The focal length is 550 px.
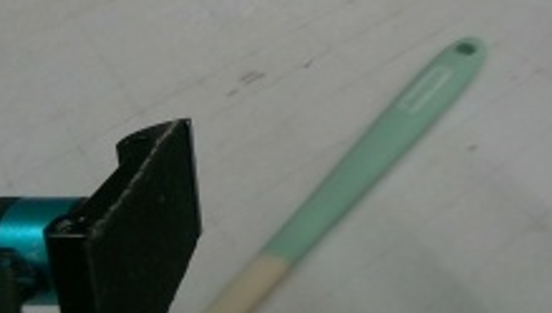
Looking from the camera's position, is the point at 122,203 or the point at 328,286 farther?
the point at 328,286

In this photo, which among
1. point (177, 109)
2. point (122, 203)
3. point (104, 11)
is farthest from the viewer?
point (104, 11)

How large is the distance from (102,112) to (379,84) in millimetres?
101

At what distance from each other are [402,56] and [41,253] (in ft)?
0.499

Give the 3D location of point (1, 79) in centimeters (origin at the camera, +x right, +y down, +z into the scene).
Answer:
(-10.9, -3.1, 22.9)

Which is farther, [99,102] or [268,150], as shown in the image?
[99,102]

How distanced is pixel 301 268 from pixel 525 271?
60mm

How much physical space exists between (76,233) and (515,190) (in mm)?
127

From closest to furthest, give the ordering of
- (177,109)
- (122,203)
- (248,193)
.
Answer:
(122,203) → (248,193) → (177,109)

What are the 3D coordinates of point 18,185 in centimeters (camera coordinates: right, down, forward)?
(-8.4, 0.9, 19.1)

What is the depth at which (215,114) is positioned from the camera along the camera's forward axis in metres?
0.196

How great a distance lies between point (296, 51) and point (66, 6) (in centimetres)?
11.6

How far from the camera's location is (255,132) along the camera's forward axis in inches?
7.36

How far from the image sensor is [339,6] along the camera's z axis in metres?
0.222

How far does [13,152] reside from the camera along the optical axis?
202mm

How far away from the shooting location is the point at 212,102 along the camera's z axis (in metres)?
0.200

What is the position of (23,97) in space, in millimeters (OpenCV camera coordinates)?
(-96, -23, 220)

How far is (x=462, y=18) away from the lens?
0.670 ft

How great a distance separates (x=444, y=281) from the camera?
0.468 feet

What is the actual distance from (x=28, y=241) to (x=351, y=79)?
0.452 ft

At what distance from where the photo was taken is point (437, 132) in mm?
173

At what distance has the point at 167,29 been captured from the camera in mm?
232

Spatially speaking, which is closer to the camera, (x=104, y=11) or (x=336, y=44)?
(x=336, y=44)
